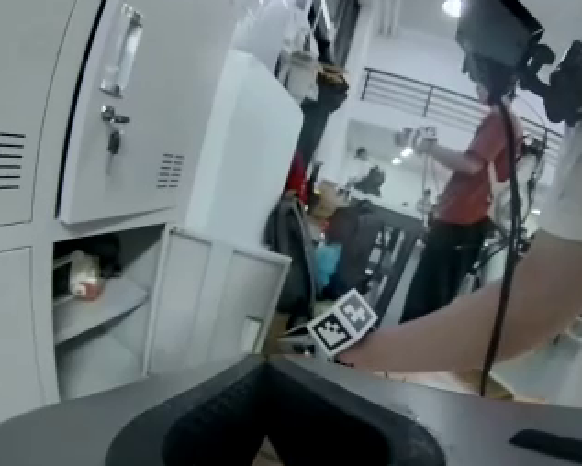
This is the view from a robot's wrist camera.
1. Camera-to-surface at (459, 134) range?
538.1 centimeters
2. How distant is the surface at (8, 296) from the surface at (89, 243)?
30.8 centimeters
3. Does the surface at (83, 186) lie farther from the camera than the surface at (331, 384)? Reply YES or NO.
YES
